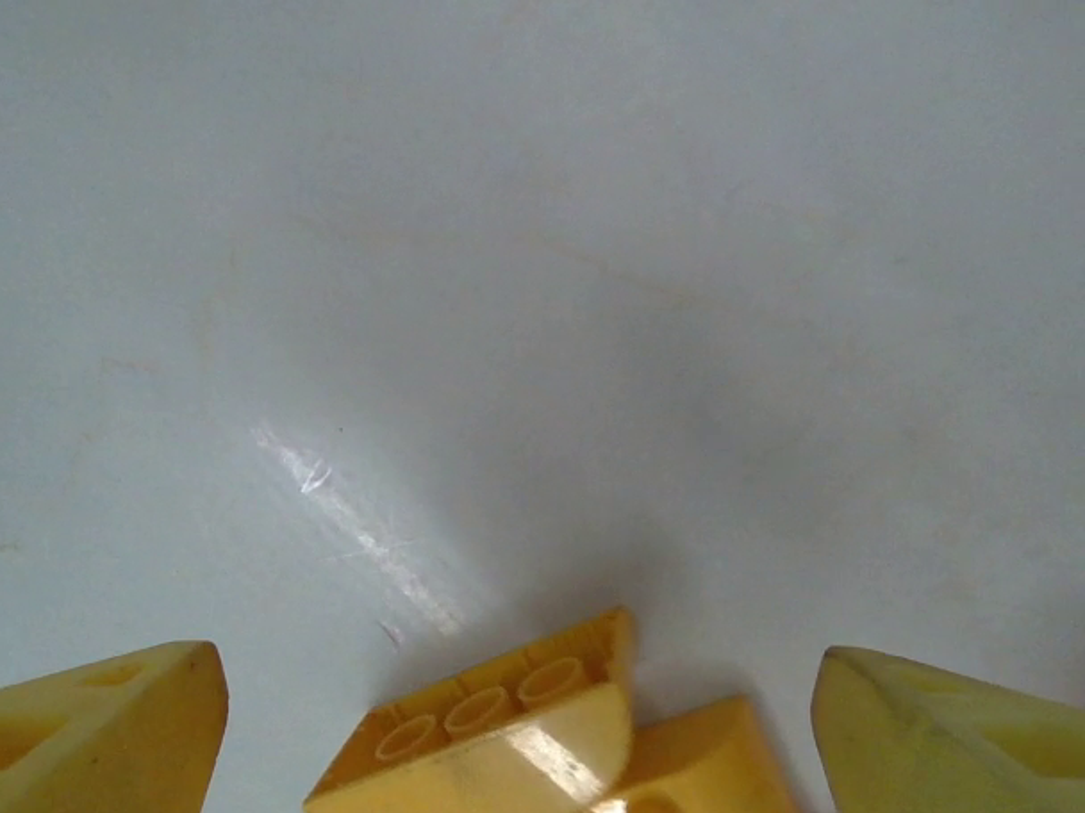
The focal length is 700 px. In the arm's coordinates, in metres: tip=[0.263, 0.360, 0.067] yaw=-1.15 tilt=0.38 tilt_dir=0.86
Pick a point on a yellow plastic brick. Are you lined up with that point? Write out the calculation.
Yellow plastic brick: at (496, 753)
Where the gripper would land: (560, 565)
Error right in the image ≈ -0.007 m
Error up in the image ≈ -0.023 m
Image right, in the arm's axes = (cos(yaw), sin(yaw)) = (cos(-1.15), sin(-1.15)) = (0.408, -0.913)
Image up, in the arm's axes = (-sin(yaw), cos(yaw)) = (0.913, 0.408)
Move = error right × image right + error up × image up = -0.007 × (0.408, -0.913) + (-0.023) × (0.913, 0.408) = (-0.024, -0.003) m
Target = tip + move = (0.263, 0.360) + (-0.024, -0.003) = (0.239, 0.357) m
Distance to move = √((-0.024)² + (-0.003)²) = 0.024 m
Lined up (within 0.02 m)? 0.024 ≥ 0.02, so no
